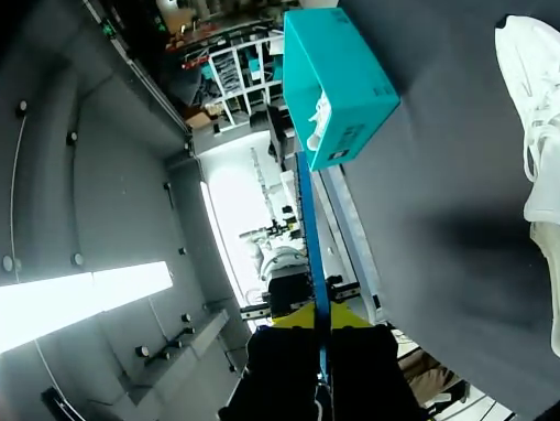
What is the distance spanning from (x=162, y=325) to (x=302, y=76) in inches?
145.34

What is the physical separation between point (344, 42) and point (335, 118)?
0.178 metres

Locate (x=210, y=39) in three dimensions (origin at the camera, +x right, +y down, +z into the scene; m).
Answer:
(-1.076, -2.301, 2.428)

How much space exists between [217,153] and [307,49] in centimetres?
494.6

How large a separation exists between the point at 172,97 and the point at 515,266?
5126 mm

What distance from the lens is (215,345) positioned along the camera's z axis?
162.28 inches

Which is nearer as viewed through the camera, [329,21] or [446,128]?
[446,128]

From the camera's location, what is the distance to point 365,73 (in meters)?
0.347

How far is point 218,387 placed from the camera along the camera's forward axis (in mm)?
3260

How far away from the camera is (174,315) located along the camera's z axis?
3.382m

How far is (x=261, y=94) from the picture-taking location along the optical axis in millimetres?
4261

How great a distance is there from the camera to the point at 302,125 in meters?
0.717

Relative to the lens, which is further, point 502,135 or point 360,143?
point 360,143

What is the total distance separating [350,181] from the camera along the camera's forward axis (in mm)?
778

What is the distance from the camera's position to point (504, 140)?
159 millimetres

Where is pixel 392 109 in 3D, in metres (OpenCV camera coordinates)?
(0.204, -0.195, 0.371)

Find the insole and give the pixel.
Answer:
(309, 223)

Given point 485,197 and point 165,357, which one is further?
point 165,357
